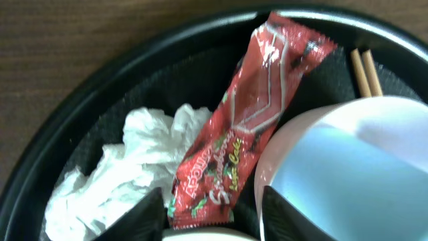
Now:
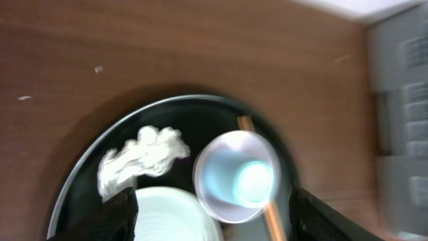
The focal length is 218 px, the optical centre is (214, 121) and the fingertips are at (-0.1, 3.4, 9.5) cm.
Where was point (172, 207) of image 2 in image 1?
out of view
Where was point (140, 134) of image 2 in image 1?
[127, 132]
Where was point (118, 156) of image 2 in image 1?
[88, 182]
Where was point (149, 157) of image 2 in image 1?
[154, 175]
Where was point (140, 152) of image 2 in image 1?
[133, 169]
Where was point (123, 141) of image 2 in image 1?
[99, 149]
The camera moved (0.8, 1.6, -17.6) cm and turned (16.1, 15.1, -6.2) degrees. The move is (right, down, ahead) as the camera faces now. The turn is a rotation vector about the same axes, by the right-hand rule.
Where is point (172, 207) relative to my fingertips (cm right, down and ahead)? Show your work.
In image 1: out of view, so can't triangulate
Estimated depth ≈ 29.6 cm
Right of the camera = (x - centre x) · depth / focal length = (172 - 214) · 29.6 / 218 = -5.7 cm
Down from the camera = (y - centre y) · depth / focal length = (207 - 121) · 29.6 / 218 = 11.7 cm
From the fingertips = (right, down, depth) - fingertips = (-5.7, 11.7, 29.6) - (-0.1, 3.4, 9.5) = (-5.6, 8.3, 20.1) cm
Is that point where the fingertips would close? no
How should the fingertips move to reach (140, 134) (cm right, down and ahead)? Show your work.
In image 1: (127, 132)
Lens distortion: small
With the camera's turn undone = (127, 132) rotated by (-16.1, -15.1, 6.2) degrees = (38, 188)
Disparity in x = 38 - 140 = -102 px
Pixels from centre = 38 - 214 = -176 px
Depth = (focal length · move right - pixels from centre · move ahead) / disparity = (218 · 0.8 - (-176) · (-17.6)) / (-102) = (174.4 - 3097.6) / (-102) = -2923.2 / (-102) = 28.7 cm
Right of the camera = (x - centre x) · depth / focal length = (140 - 214) · 28.7 / 218 = -9.7 cm
Down from the camera = (y - centre y) · depth / focal length = (134 - 121) · 28.7 / 218 = 1.7 cm
From the fingertips = (right, down, depth) - fingertips = (-9.7, 1.7, 28.7) - (-0.1, 3.4, 9.5) = (-9.6, -1.7, 19.2) cm
Is that point where the fingertips would close? no
